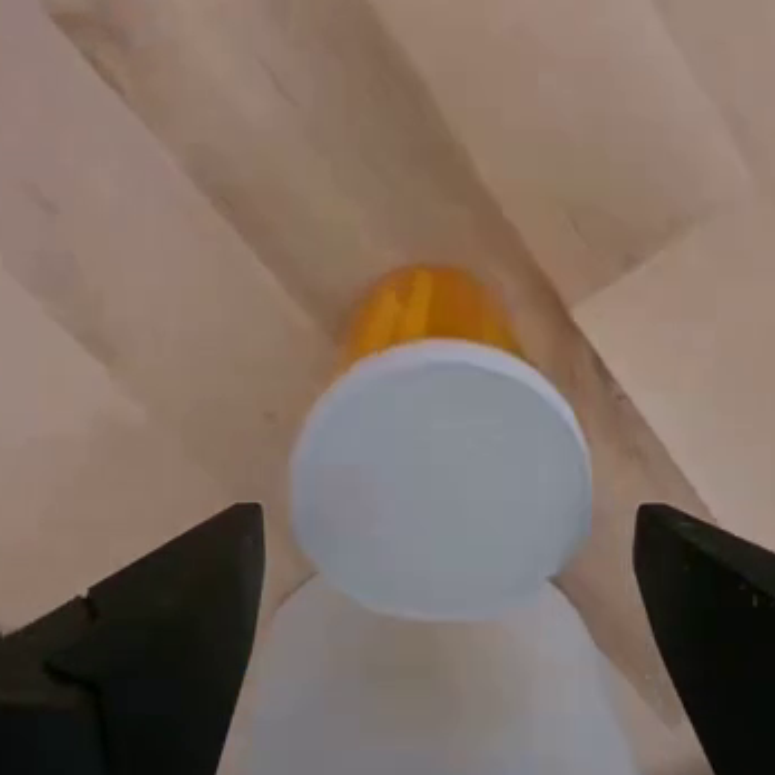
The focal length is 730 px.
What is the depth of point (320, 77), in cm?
13.9
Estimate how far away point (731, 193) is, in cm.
14.5
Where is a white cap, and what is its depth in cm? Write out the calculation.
Location: (443, 479)
Endpoints: (291, 480), (590, 480)
Size in pixels = 590 − 291 = 299 px
True size ≈ 3.9 cm
Distance = focal length × true size ÷ size in pixels = 730 × 3.9 ÷ 299 = 9.5 cm
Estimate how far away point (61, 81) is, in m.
0.141
